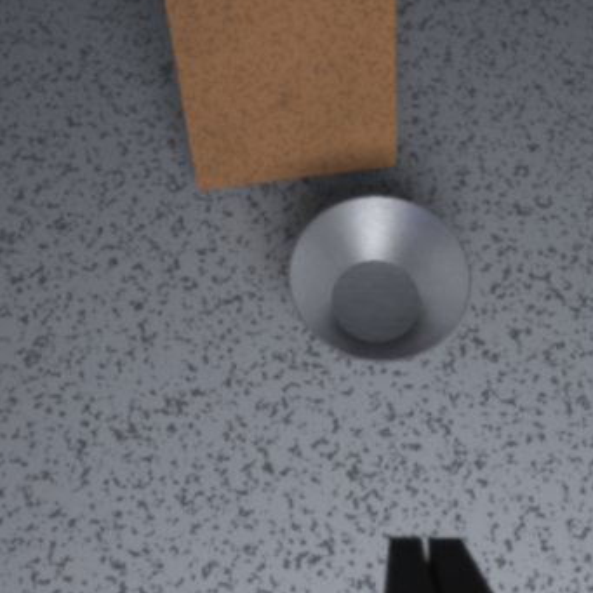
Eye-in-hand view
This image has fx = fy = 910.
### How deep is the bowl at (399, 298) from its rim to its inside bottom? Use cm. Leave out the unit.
3.3

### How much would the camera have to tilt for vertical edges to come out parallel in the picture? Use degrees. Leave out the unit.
67

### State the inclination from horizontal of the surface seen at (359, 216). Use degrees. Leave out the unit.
56

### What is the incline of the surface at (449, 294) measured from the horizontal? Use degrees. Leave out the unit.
56

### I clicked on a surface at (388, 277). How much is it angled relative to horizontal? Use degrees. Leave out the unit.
0

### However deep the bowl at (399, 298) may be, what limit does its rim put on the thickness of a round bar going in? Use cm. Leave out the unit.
9.5

